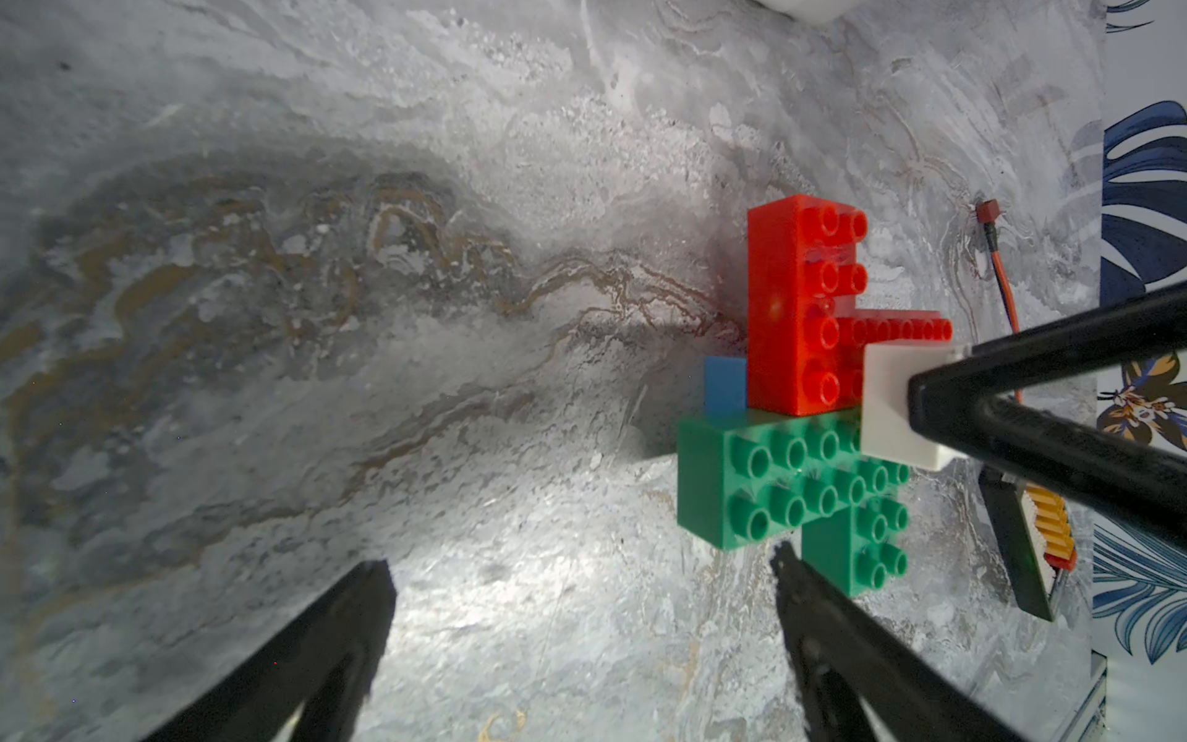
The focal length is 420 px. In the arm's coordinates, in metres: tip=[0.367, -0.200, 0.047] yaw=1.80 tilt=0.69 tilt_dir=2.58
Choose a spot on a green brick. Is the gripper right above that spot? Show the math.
Green brick: pixel (773, 472)
Going straight down, the gripper lands at: (526, 529)
Offset right in the image ≈ 0.057 m
Offset up in the image ≈ 0.019 m
Image right, in the arm's axes = (cos(yaw), sin(yaw)) = (cos(1.80), sin(1.80)) = (-0.227, 0.974)
Image up, in the arm's axes = (-sin(yaw), cos(yaw)) = (-0.974, -0.227)
Move = offset right × image right + offset up × image up = 0.057 × (-0.227, 0.974) + 0.019 × (-0.974, -0.227) = (-0.031, 0.051) m
Target = tip + move = (0.367, -0.200) + (-0.031, 0.051) = (0.336, -0.149) m
Distance to move = √((-0.031)² + 0.051²) = 0.060 m
Lined up (within 0.02 m)? 0.060 ≥ 0.02, so no
